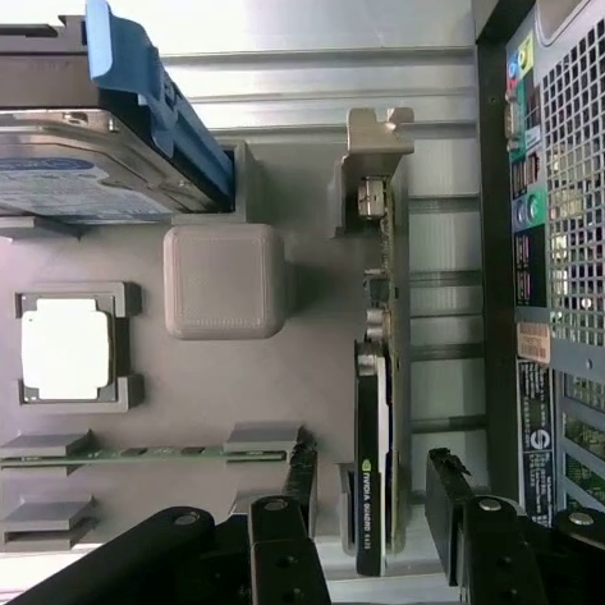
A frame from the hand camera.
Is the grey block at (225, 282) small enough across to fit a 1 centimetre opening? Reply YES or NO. NO
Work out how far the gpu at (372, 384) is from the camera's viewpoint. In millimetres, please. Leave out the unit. 193
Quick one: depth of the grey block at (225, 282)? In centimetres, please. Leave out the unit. 12.4
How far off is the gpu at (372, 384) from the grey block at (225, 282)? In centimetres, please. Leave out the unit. 8.7
